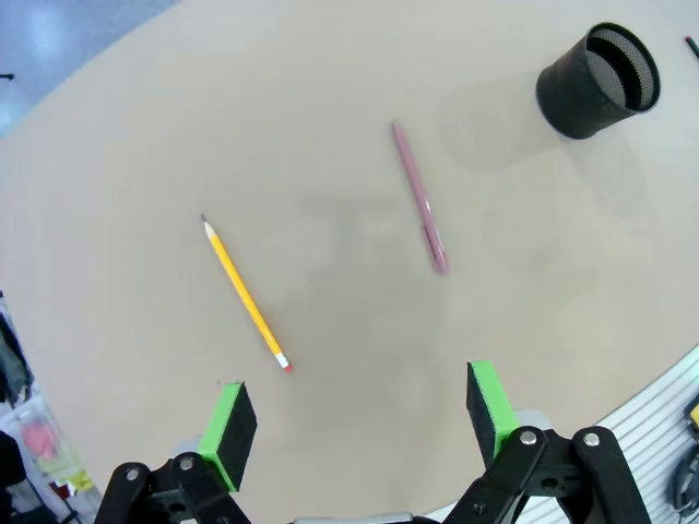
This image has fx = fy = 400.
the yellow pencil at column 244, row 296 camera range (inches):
13
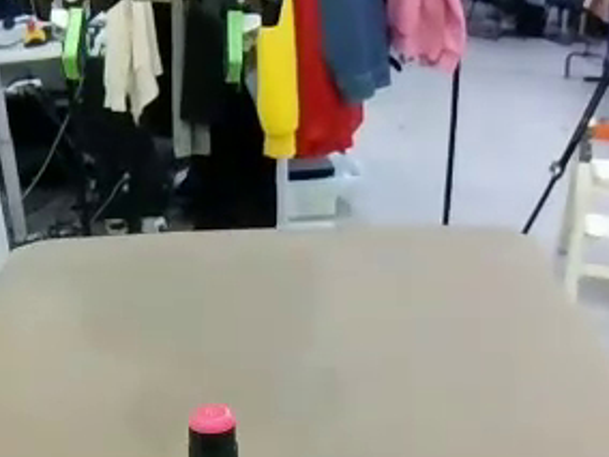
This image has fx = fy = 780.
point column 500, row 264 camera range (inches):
32
